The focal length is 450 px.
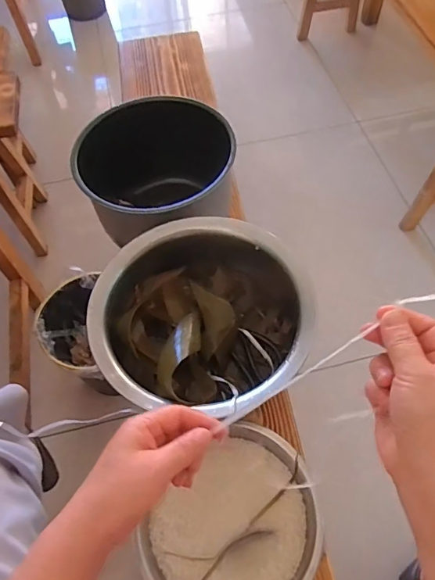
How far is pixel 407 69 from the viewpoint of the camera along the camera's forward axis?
172.0 centimetres

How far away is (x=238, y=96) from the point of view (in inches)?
70.27

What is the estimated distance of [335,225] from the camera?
1.304m

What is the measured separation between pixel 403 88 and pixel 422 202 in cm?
84.6

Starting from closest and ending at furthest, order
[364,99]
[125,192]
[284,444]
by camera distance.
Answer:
[284,444] < [125,192] < [364,99]

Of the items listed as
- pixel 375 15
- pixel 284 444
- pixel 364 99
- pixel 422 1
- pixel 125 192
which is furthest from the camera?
pixel 364 99

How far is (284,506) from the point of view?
0.491 m

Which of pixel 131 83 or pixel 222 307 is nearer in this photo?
pixel 222 307

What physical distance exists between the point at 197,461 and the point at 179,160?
539 millimetres

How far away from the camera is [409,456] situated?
11.42 inches

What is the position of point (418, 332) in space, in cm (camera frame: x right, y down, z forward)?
(15.0, 3.2, 33.3)

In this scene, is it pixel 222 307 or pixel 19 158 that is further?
pixel 19 158

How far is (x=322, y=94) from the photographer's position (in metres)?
1.911

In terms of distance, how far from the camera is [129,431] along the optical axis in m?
0.345

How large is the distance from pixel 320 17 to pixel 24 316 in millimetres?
1457

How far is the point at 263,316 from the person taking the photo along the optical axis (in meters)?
0.603

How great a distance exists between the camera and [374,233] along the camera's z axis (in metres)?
1.266

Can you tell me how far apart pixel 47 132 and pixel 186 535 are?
1663mm

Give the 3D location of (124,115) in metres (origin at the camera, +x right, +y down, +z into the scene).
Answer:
(-0.138, -0.261, 0.669)

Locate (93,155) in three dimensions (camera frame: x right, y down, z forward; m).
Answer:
(-0.181, -0.197, 0.653)

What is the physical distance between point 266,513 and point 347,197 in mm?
1056

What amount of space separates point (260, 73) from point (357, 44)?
1.330ft

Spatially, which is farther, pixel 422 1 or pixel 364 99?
pixel 364 99
